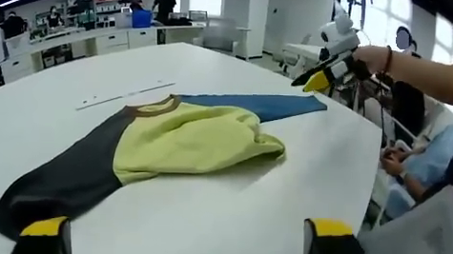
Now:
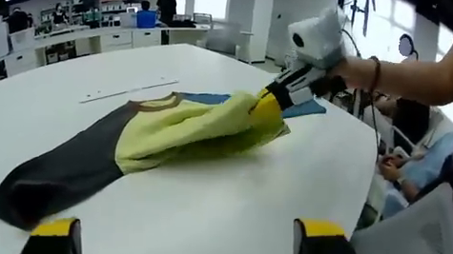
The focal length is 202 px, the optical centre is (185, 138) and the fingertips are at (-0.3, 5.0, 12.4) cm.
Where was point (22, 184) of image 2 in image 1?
[21, 200]
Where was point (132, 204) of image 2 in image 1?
[131, 216]
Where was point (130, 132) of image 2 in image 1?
[127, 140]
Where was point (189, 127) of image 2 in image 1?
[188, 131]
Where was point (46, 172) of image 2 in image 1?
[44, 186]
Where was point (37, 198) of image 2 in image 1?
[36, 214]
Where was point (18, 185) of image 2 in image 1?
[17, 202]
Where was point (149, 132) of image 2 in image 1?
[147, 139]
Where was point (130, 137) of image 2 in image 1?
[127, 145]
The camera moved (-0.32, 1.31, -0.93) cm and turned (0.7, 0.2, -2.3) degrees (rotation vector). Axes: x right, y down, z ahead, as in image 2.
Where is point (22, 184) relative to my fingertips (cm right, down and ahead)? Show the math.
Match in image 1: (21, 200)
Lens distortion: too large to triangulate
Depth by eye ≈ 18.3 cm
Right of the camera ≈ -20.2 cm
Down from the camera ≈ 5.6 cm
From the fingertips = (right, down, depth) - fingertips = (-20.2, 5.6, 18.3) - (-0.3, 5.0, 12.4) = (-19.9, 0.6, 5.9) cm
Would closing now pinch that exact spot? no
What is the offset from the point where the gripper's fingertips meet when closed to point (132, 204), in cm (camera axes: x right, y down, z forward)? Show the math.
Match in image 1: (131, 216)
Lens distortion: too large to triangulate
Depth by eye ≈ 24.0 cm
Right of the camera ≈ -6.8 cm
Down from the camera ≈ 8.3 cm
From the fingertips = (right, down, depth) - fingertips = (-6.8, 8.3, 24.0) - (-0.3, 5.0, 12.4) = (-6.5, 3.3, 11.6) cm
Would closing now pinch that exact spot? no
